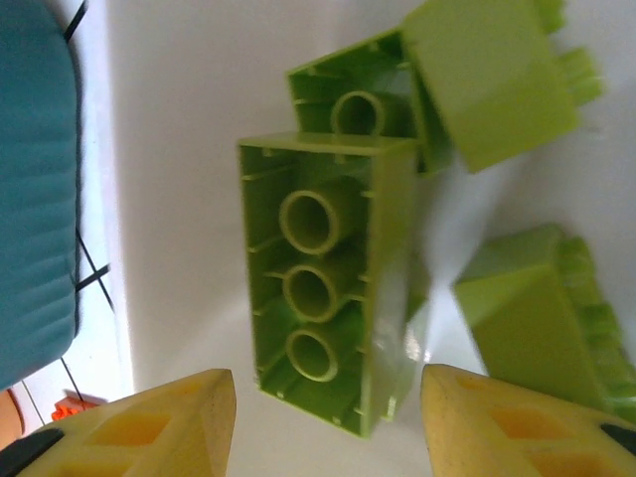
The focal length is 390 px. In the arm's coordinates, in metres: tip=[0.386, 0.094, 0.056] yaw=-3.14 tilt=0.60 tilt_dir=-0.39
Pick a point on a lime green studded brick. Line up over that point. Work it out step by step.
Lime green studded brick: pixel (542, 322)
Spot straight below the gripper: (326, 387)
Gap right in the image ≈ 0.042 m
Gap up in the image ≈ 0.021 m
Image right, in the arm's axes = (cos(yaw), sin(yaw)) = (cos(-3.14), sin(-3.14)) = (-1.000, -0.002)
Image up, in the arm's axes = (-sin(yaw), cos(yaw)) = (0.002, -1.000)
Move = gap right · image right + gap up · image up = 0.042 · (-1.000, -0.002) + 0.021 · (0.002, -1.000) = (-0.042, -0.021) m
Target = tip + move = (0.386, 0.094) + (-0.042, -0.021) = (0.344, 0.073) m
Length of the move = √((-0.042)² + (-0.021)²) = 0.047 m
Lined up before the move (within 0.02 m)? 0.047 ≥ 0.02, so no
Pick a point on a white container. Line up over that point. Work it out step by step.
White container: pixel (189, 72)
Spot straight below the gripper: (326, 387)
Gap right in the image ≈ -0.081 m
Gap up in the image ≈ 0.083 m
Image right, in the arm's axes = (cos(yaw), sin(yaw)) = (cos(-3.14), sin(-3.14)) = (-1.000, -0.002)
Image up, in the arm's axes = (-sin(yaw), cos(yaw)) = (0.002, -1.000)
Move = gap right · image right + gap up · image up = -0.081 · (-1.000, -0.002) + 0.083 · (0.002, -1.000) = (0.081, -0.083) m
Target = tip + move = (0.386, 0.094) + (0.081, -0.083) = (0.467, 0.011) m
Length of the move = √(0.081² + (-0.083)²) = 0.116 m
Lined up before the move (within 0.02 m)? 0.116 ≥ 0.02, so no
